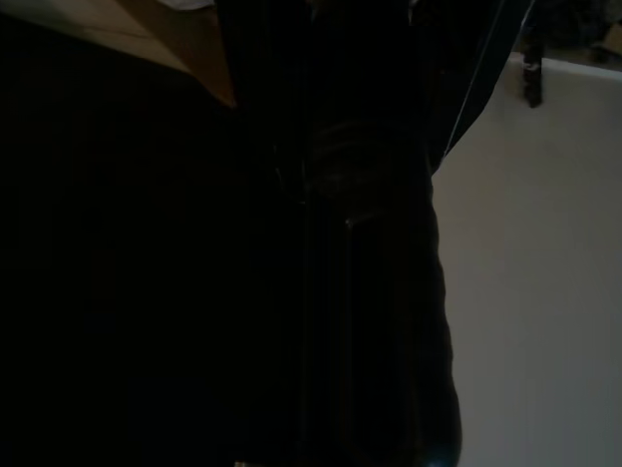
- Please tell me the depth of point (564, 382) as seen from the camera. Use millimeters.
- 351 mm from the camera.
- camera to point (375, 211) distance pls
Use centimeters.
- Around 6.1 cm.
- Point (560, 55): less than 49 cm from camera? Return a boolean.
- false
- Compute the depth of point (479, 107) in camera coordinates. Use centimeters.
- Close to 7.0 cm.
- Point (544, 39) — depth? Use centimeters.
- The camera is 63.5 cm from point (544, 39).
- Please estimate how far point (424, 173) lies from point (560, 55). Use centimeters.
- About 76.2 cm.
